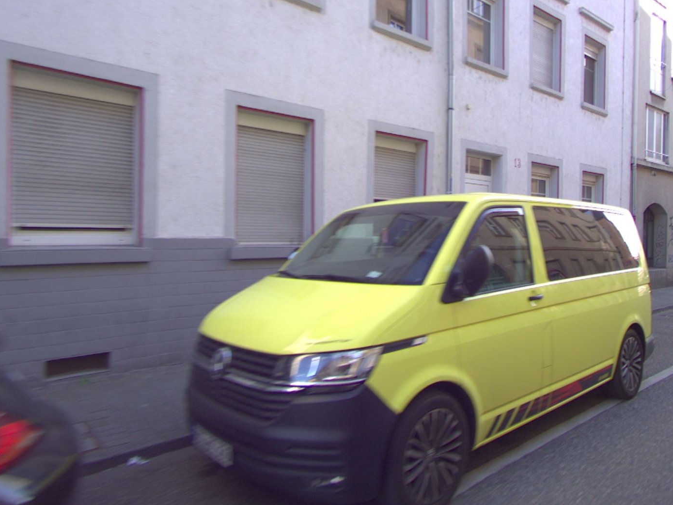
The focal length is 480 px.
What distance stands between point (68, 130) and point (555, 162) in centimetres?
911

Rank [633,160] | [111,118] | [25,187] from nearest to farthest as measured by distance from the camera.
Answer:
[25,187], [111,118], [633,160]

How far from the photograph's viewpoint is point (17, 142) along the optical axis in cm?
463

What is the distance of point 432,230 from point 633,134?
1235cm

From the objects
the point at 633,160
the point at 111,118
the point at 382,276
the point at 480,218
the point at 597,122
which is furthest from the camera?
the point at 633,160

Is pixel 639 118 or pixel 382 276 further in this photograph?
pixel 639 118

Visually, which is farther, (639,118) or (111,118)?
(639,118)

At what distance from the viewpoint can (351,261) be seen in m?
3.45

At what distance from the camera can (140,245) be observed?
204 inches

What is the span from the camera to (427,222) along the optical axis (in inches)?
124

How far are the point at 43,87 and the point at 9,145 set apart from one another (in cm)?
64

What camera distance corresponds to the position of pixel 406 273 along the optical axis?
2.85 meters

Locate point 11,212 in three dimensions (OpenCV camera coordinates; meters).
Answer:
(-3.00, -0.36, 4.64)

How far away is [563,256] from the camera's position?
3941 mm

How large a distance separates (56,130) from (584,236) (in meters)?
5.08

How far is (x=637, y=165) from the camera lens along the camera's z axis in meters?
12.4

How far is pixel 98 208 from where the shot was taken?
5092mm

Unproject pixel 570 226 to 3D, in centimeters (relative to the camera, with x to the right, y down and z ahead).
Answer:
(195, -20, 388)

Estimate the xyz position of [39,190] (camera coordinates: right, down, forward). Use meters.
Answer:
(-2.83, -0.58, 4.76)

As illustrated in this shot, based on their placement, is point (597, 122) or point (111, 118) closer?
point (111, 118)

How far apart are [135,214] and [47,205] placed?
0.78m

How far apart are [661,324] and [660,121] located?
8.73 m

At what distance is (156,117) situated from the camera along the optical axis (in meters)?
5.16
